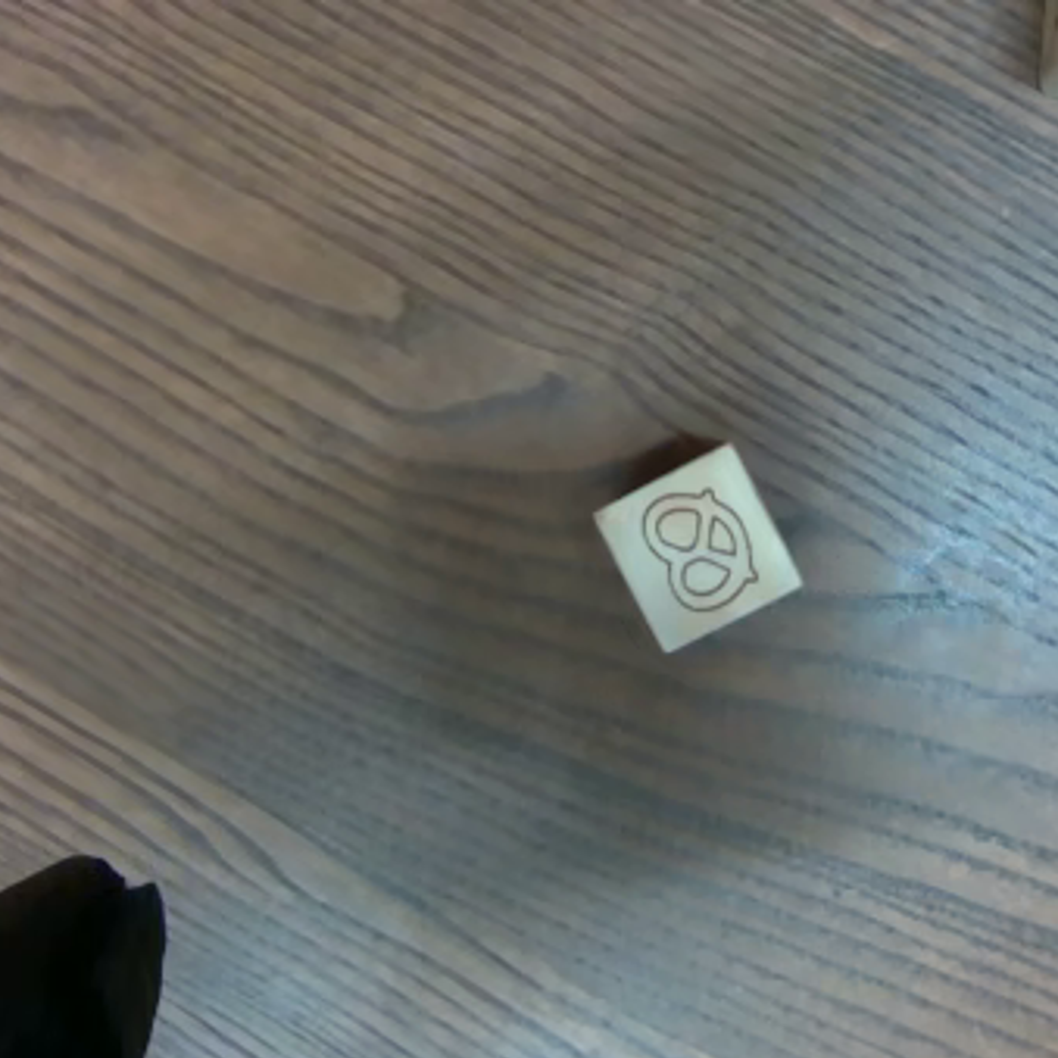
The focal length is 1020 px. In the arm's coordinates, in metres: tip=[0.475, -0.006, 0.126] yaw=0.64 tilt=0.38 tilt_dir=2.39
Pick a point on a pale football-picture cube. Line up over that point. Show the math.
Pale football-picture cube: at (694, 541)
Going straight down, the gripper lands at: (661, 668)
Offset right in the image ~ 0.007 m
Offset up in the image ~ 0.030 m
Image right, in the arm's axes = (cos(yaw), sin(yaw)) = (cos(0.64), sin(0.64)) = (0.802, 0.597)
Image up, in the arm's axes = (-sin(yaw), cos(yaw)) = (-0.597, 0.802)
Move = offset right * image right + offset up * image up = 0.007 * (0.802, 0.597) + 0.030 * (-0.597, 0.802) = (-0.012, 0.028) m
New position = tip + move = (0.475, -0.006) + (-0.012, 0.028) = (0.463, 0.022) m
Length of the move = sqrt((-0.012)**2 + 0.028**2) = 0.030 m
Lined up to begin with (within 0.02 m)? 0.030 >= 0.02, so no
